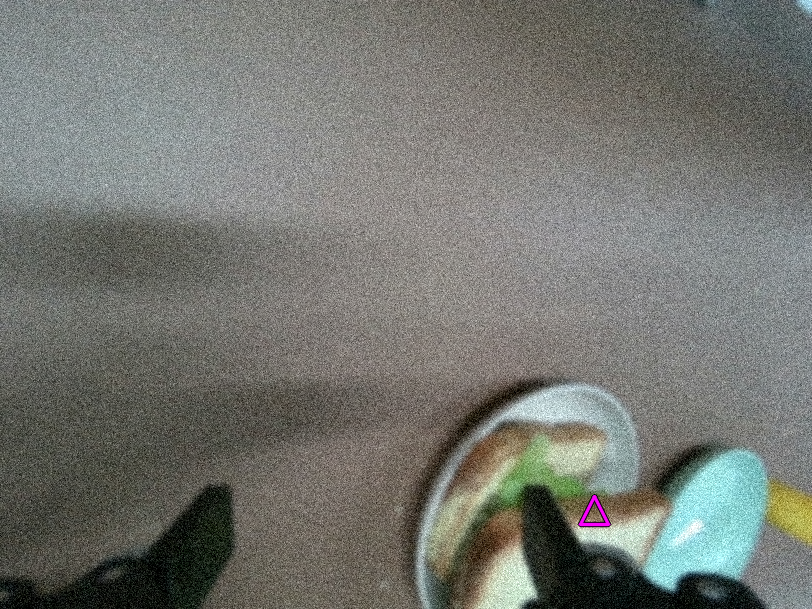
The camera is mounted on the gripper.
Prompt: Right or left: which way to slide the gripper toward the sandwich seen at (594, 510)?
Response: Right

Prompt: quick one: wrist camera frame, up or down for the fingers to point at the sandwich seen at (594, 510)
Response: Down

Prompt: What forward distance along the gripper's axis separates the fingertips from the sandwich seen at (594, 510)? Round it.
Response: Roughly 12 cm

